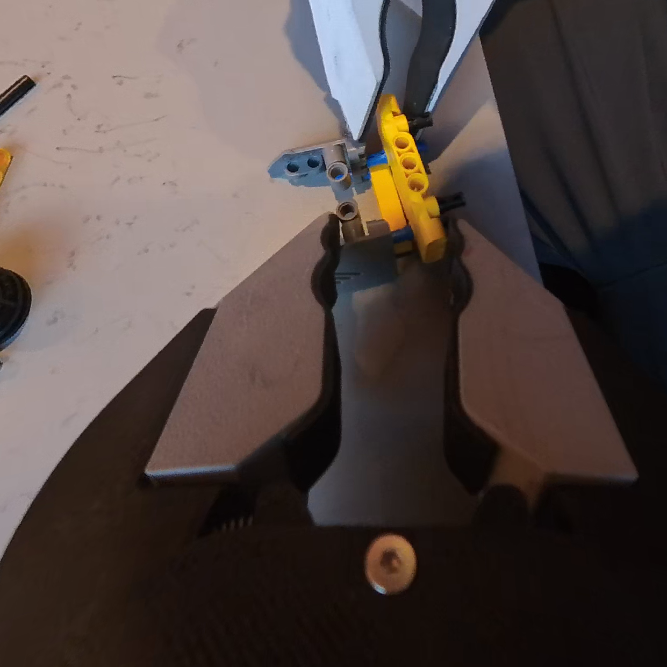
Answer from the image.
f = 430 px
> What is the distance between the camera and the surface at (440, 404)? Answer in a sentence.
I'd estimate 150 mm.
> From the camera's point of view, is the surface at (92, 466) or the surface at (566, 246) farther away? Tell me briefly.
Looks like the surface at (566, 246).
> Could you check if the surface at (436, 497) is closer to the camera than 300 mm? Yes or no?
Yes
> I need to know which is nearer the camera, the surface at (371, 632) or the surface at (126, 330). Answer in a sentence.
The closer one is the surface at (371, 632).
